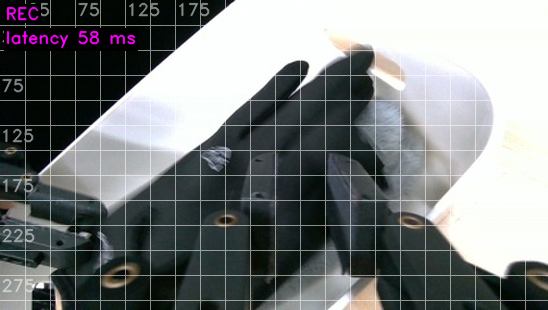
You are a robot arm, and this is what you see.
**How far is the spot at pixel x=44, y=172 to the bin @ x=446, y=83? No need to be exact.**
The vector from the spot at pixel x=44, y=172 to the bin @ x=446, y=83 has a length of 28cm.

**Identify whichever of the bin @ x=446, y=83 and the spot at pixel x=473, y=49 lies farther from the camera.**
Of the bin @ x=446, y=83 and the spot at pixel x=473, y=49, the one farther from the camera is the spot at pixel x=473, y=49.

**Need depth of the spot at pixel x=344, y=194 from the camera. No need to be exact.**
The spot at pixel x=344, y=194 has a depth from the camera of 8cm.

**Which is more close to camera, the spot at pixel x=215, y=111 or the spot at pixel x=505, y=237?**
Weighing the spot at pixel x=215, y=111 against the spot at pixel x=505, y=237 for camera distance, the nearer is the spot at pixel x=505, y=237.

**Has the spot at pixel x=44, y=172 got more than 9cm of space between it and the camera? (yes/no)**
yes

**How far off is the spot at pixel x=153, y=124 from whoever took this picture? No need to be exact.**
From the viewpoint of this photo, the spot at pixel x=153, y=124 is 24cm away.

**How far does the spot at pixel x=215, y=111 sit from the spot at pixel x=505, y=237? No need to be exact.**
The distance separating the spot at pixel x=505, y=237 and the spot at pixel x=215, y=111 is roughly 23cm.

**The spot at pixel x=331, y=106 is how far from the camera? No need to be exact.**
Seen from the camera, the spot at pixel x=331, y=106 lies at a depth of 16cm.

